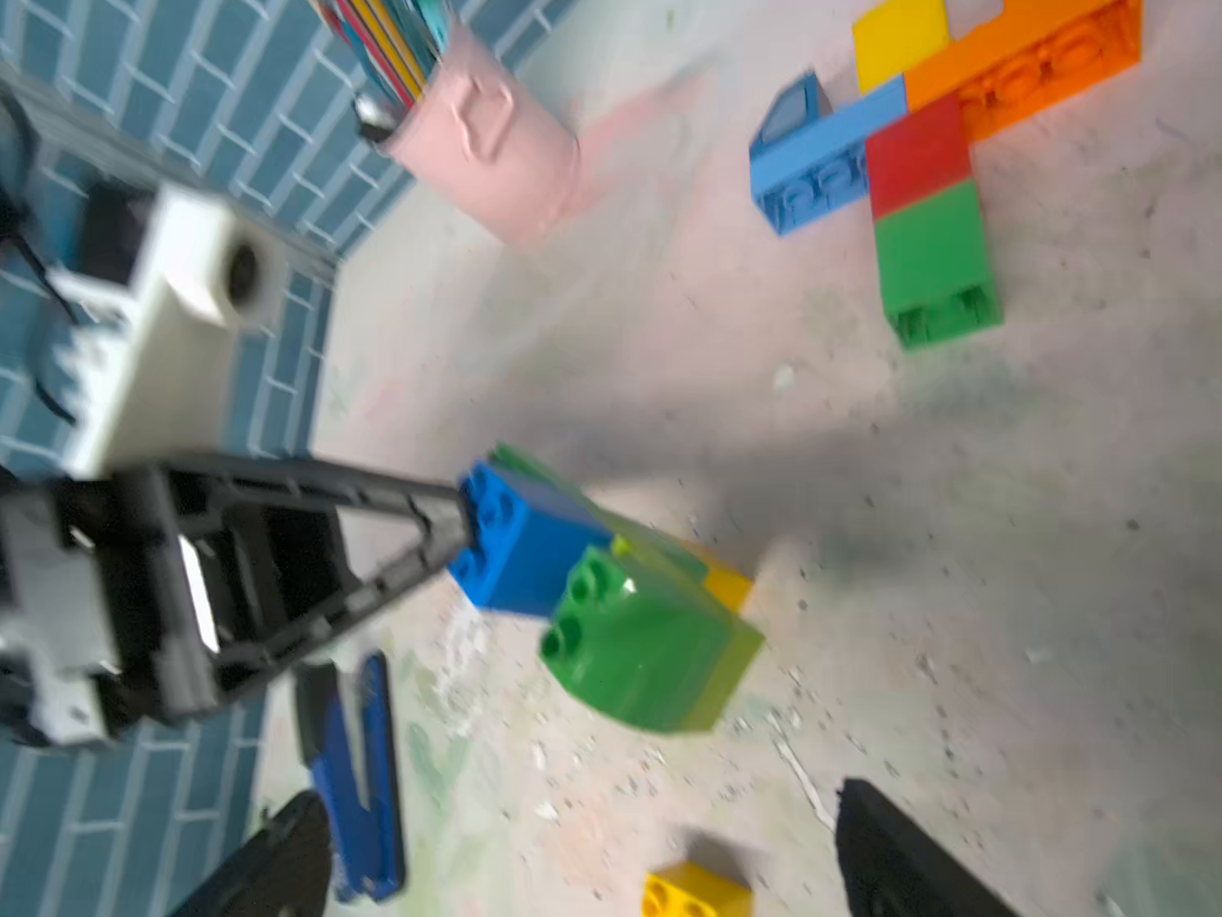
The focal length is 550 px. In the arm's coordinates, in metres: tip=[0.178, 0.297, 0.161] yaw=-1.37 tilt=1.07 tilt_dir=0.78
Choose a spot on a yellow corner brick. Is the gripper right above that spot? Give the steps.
Yellow corner brick: at (694, 906)
Where the gripper would land: (880, 765)
Error right in the image ≈ -0.062 m
Error up in the image ≈ -0.047 m
Image right, in the arm's axes = (cos(yaw), sin(yaw)) = (cos(-1.37), sin(-1.37)) = (0.199, -0.980)
Image up, in the arm's axes = (-sin(yaw), cos(yaw)) = (0.980, 0.199)
Move = error right · image right + error up · image up = -0.062 · (0.199, -0.980) + (-0.047) · (0.980, 0.199) = (-0.058, 0.051) m
New position = tip + move = (0.178, 0.297) + (-0.058, 0.051) = (0.120, 0.348) m
Distance to move = √((-0.058)² + 0.051²) = 0.077 m
Lined up (within 0.02 m)? 0.077 ≥ 0.02, so no
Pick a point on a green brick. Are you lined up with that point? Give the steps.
Green brick: at (939, 292)
Where the gripper would land: (880, 765)
Error right in the image ≈ 0.053 m
Error up in the image ≈ 0.142 m
Image right, in the arm's axes = (cos(yaw), sin(yaw)) = (cos(-1.37), sin(-1.37)) = (0.199, -0.980)
Image up, in the arm's axes = (-sin(yaw), cos(yaw)) = (0.980, 0.199)
Move = error right · image right + error up · image up = 0.053 · (0.199, -0.980) + 0.142 · (0.980, 0.199) = (0.150, -0.024) m
New position = tip + move = (0.178, 0.297) + (0.150, -0.024) = (0.328, 0.273) m
Distance to move = √(0.150² + (-0.024)²) = 0.152 m
Lined up (within 0.02 m)? 0.152 ≥ 0.02, so no
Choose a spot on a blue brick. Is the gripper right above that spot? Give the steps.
Blue brick: at (536, 530)
Where the gripper would land: (880, 765)
Error right in the image ≈ -0.034 m
Error up in the image ≈ 0.057 m
Image right, in the arm's axes = (cos(yaw), sin(yaw)) = (cos(-1.37), sin(-1.37)) = (0.199, -0.980)
Image up, in the arm's axes = (-sin(yaw), cos(yaw)) = (0.980, 0.199)
Move = error right · image right + error up · image up = -0.034 · (0.199, -0.980) + 0.057 · (0.980, 0.199) = (0.049, 0.045) m
New position = tip + move = (0.178, 0.297) + (0.049, 0.045) = (0.227, 0.342) m
Distance to move = √(0.049² + 0.045²) = 0.067 m
Lined up (within 0.02 m)? 0.067 ≥ 0.02, so no
